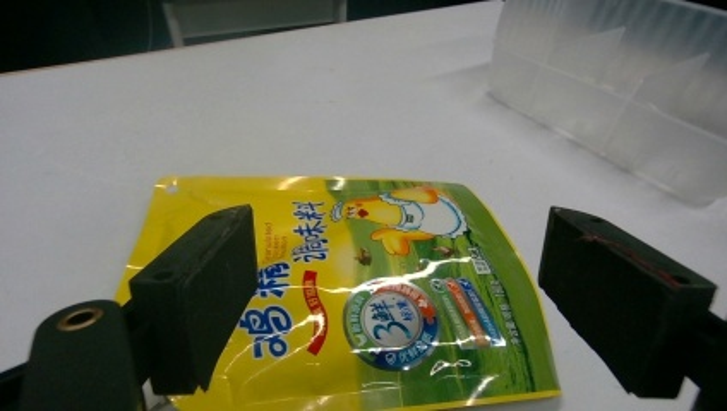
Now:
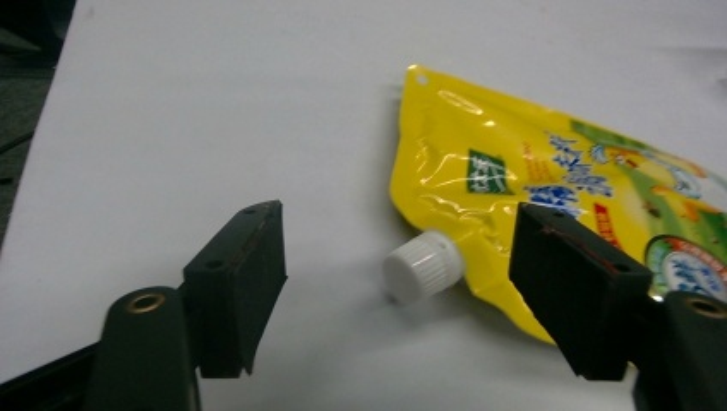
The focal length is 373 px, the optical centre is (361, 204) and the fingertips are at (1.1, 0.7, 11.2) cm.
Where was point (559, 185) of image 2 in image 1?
[279, 262]
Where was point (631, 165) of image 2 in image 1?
[361, 215]
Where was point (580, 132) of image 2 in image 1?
[331, 191]
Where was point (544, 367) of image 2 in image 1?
out of view
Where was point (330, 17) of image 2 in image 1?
[103, 143]
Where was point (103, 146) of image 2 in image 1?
out of view
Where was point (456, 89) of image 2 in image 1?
[207, 189]
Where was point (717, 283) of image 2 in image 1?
[412, 312]
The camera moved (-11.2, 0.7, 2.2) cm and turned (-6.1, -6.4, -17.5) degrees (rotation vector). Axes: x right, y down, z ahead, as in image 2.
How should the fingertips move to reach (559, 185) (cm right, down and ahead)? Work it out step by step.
In image 1: (279, 262)
Lens distortion: small
Corrected for the turn = (279, 262) rotated by (6.1, 6.4, 17.5) degrees = (314, 201)
Disparity in x = 314 − 559 = -245 px
Pixels from centre = 314 − 361 = -47 px
Depth = (focal length × move right − pixels from centre × move ahead) ÷ disparity = (373 × (-11.2) − (-47) × 2.2) ÷ (-245) = (-4177.6 − (-103.4)) ÷ (-245) = -4074.2 ÷ (-245) = 16.6 cm
Right of the camera = (x − centre x) × depth ÷ focal length = (559 − 361) × 16.6 ÷ 373 = 8.8 cm
Down from the camera = (y − centre y) × depth ÷ focal length = (185 − 204) × 16.6 ÷ 373 = -0.8 cm
From the fingertips = (right, down, depth) − fingertips = (8.8, -0.8, 16.6) − (1.1, 0.7, 11.2) = (7.7, -1.5, 5.4) cm
Between the fingers? no
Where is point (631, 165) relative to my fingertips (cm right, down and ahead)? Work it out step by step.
In image 1: (361, 215)
Lens distortion: small
Corrected for the turn = (361, 215) rotated by (6.1, 6.4, 17.5) degrees = (405, 182)
Disparity in x = 405 − 631 = -226 px
Pixels from centre = 405 − 361 = 44 px
Depth = (focal length × move right − pixels from centre × move ahead) ÷ disparity = (373 × (-11.2) − 44 × 2.2) ÷ (-226) = (-4177.6 − 96.8) ÷ (-226) = -4274.4 ÷ (-226) = 18.9 cm
Right of the camera ≈ 13.9 cm
Down from the camera ≈ -2.0 cm
From the fingertips = (right, down, depth) − fingertips = (13.9, -2.0, 18.9) − (1.1, 0.7, 11.2) = (12.8, -2.7, 7.7) cm
Between the fingers? no
